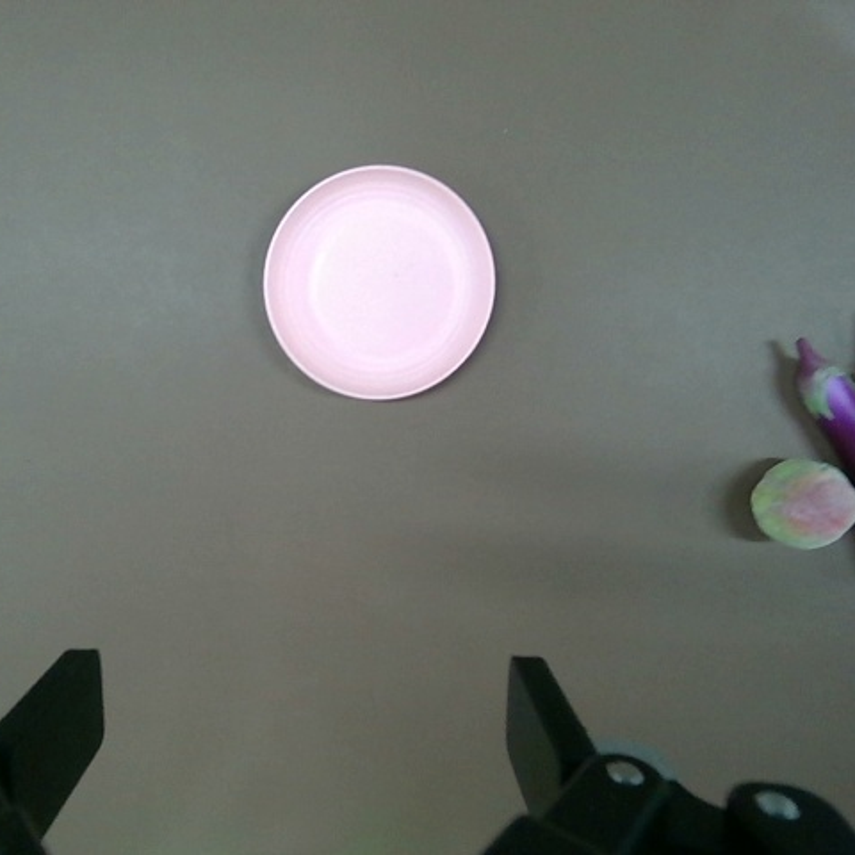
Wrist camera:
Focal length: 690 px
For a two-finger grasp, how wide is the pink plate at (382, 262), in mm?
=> My estimate is 200 mm.
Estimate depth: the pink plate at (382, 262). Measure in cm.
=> Depth: 60.9 cm.
